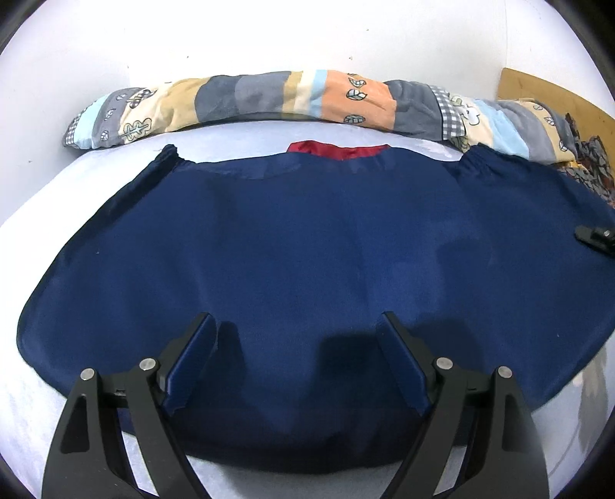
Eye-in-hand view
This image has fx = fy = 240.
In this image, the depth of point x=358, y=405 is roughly 9 centimeters.
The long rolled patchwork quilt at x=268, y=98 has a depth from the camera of 46 centimeters.
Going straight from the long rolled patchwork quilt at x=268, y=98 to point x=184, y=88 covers 25 centimeters.
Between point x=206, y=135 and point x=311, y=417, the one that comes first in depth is point x=311, y=417.
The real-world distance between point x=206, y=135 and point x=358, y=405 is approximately 55 centimeters.
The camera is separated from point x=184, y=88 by 46 centimeters.
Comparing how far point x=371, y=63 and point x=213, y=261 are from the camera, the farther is point x=371, y=63.
